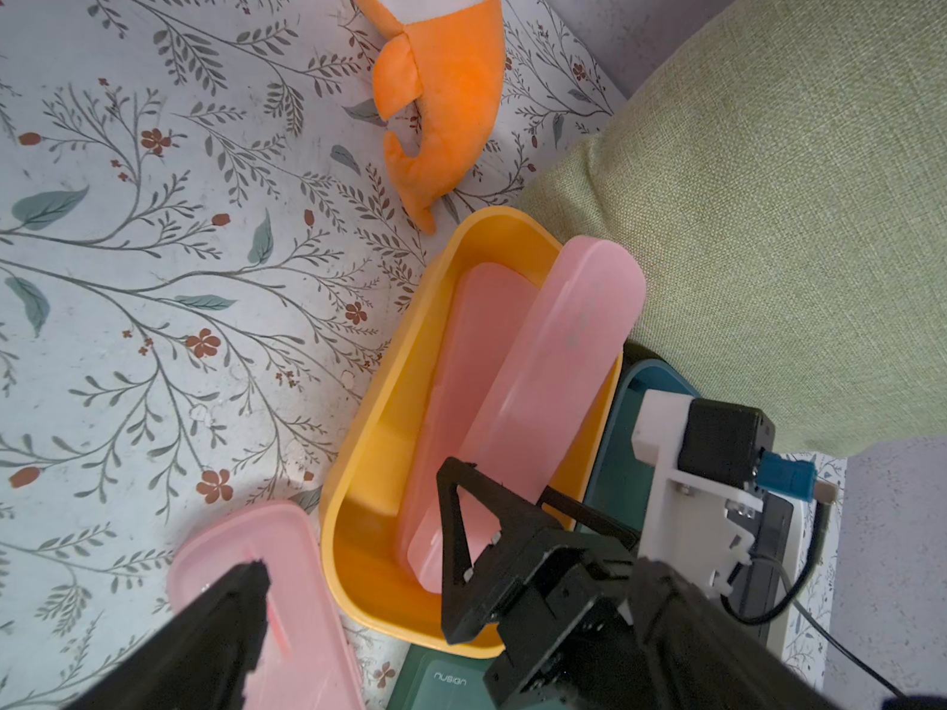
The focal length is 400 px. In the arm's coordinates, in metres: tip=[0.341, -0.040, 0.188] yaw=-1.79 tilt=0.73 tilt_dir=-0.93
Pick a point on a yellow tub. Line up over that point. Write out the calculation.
Yellow tub: at (378, 591)
Where the gripper would land: (340, 481)
Error right in the picture ≈ 0.027 m
Error up in the picture ≈ -0.065 m
Picture right, in the arm's axes = (cos(yaw), sin(yaw)) = (cos(-1.79), sin(-1.79)) = (-0.217, -0.976)
Picture up, in the arm's axes = (-sin(yaw), cos(yaw)) = (0.976, -0.217)
Move = error right · picture right + error up · picture up = 0.027 · (-0.217, -0.976) + (-0.065) · (0.976, -0.217) = (-0.069, -0.012) m
New position = tip + move = (0.341, -0.040) + (-0.069, -0.012) = (0.272, -0.052) m
Length of the move = √((-0.069)² + (-0.012)²) = 0.070 m
Already lined up (within 0.02 m)? 0.070 ≥ 0.02, so no
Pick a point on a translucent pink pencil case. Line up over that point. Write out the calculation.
Translucent pink pencil case: at (591, 298)
Where the gripper would land: (340, 481)
Error right in the picture ≈ 0.122 m
Error up in the picture ≈ 0.088 m
Picture right, in the arm's axes = (cos(yaw), sin(yaw)) = (cos(-1.79), sin(-1.79)) = (-0.217, -0.976)
Picture up, in the arm's axes = (-sin(yaw), cos(yaw)) = (0.976, -0.217)
Move = error right · picture right + error up · picture up = 0.122 · (-0.217, -0.976) + 0.088 · (0.976, -0.217) = (0.059, -0.138) m
New position = tip + move = (0.341, -0.040) + (0.059, -0.138) = (0.400, -0.178) m
Length of the move = √(0.059² + (-0.138)²) = 0.150 m
Already lined up (within 0.02 m)? 0.150 ≥ 0.02, so no
